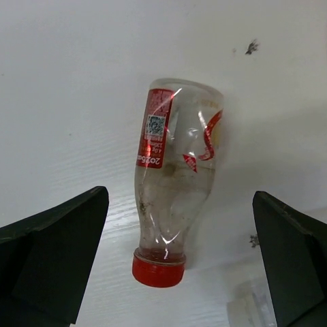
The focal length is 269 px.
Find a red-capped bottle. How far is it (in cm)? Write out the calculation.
Position in the image: (180, 157)
Opposite edges: (135, 177), (210, 190)
Apparent span = √((210 − 135)² + (190 − 177)²) = 76 px
Real span ≈ 5.6 cm
Depth = focal length × real span ÷ apparent span = 269 × 5.6 ÷ 76 = 19.8 cm
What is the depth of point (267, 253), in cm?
12.3
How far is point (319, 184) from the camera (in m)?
0.224
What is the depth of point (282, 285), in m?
0.103
